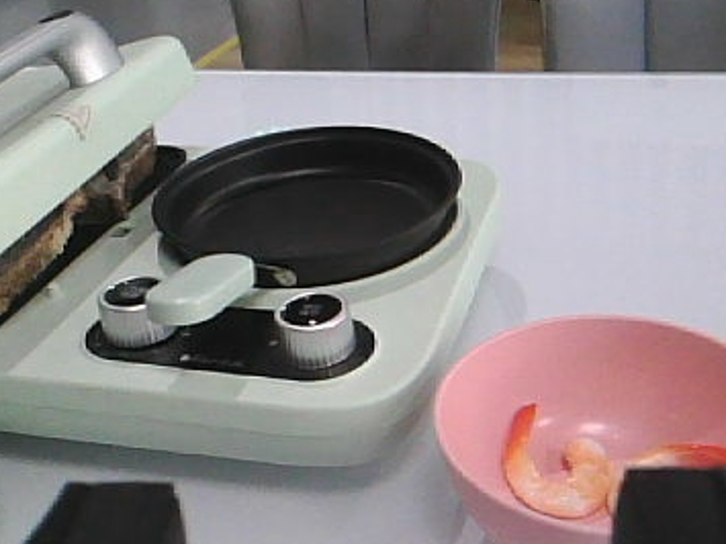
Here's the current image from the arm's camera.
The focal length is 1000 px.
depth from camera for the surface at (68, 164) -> Roughly 0.49 meters from the viewpoint.
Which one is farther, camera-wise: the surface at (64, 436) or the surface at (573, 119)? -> The surface at (573, 119) is further away.
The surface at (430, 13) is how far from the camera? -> It's roughly 1.76 meters from the lens.
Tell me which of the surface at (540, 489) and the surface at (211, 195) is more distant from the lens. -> The surface at (211, 195) is deeper.
